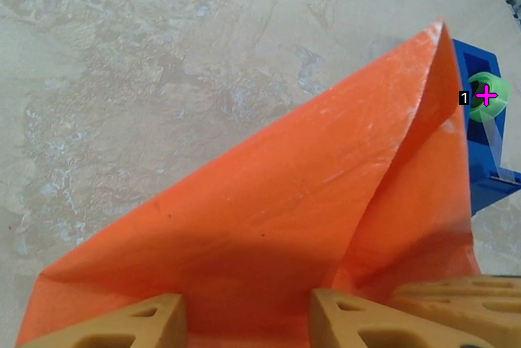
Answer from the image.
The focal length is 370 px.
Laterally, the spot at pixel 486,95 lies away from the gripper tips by 0.21 meters to the right.
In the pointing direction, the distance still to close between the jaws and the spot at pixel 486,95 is 0.25 meters.
